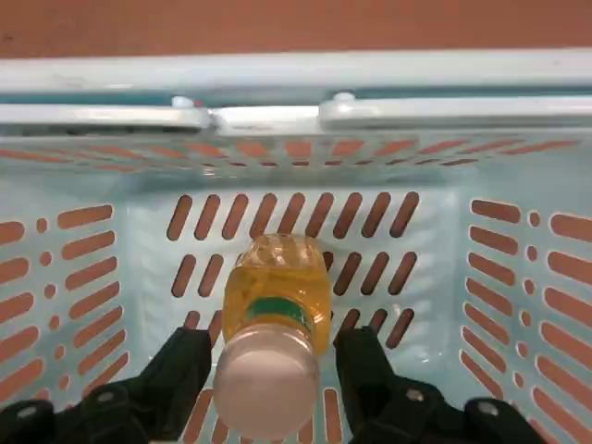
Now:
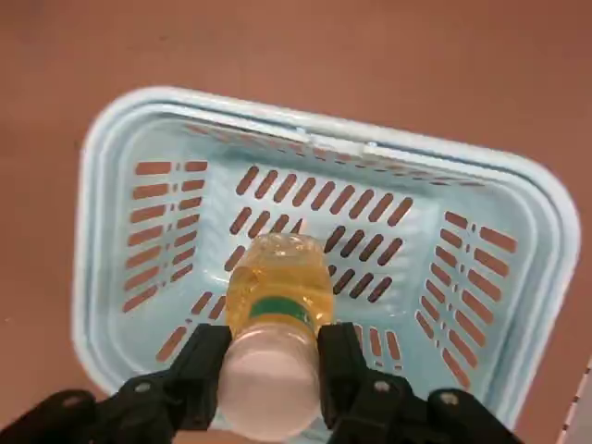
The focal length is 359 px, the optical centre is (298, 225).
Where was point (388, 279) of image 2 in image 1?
[409, 312]
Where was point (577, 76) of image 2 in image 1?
out of view
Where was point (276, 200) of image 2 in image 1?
[226, 236]
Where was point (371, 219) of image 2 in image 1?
[366, 234]
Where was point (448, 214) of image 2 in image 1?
[476, 204]
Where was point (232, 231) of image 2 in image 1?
[175, 293]
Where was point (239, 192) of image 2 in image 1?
[172, 237]
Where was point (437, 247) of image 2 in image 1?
[471, 255]
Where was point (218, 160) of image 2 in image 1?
[128, 198]
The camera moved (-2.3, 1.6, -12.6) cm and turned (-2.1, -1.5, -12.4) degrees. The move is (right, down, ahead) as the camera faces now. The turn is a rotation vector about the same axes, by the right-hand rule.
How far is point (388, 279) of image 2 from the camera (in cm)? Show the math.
Same point in image 1: (409, 312)
Lens distortion: small
Corrected for the turn = (409, 312) rotated by (2.1, 1.5, 12.4) degrees = (398, 322)
Shift in y = 322 - 279 = 43 px
Pixels from centre = 322 - 225 = 97 px
Depth = (focal length · move down - pixels from centre · move ahead) / shift = (359 · 1.6 - 97 · (-12.6)) / 43 = (574.4 - (-1222.2)) / 43 = 1796.6 / 43 = 41.8 cm
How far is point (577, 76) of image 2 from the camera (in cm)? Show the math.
Same point in image 1: out of view, so can't triangulate
Depth by eye ≈ 36.1 cm
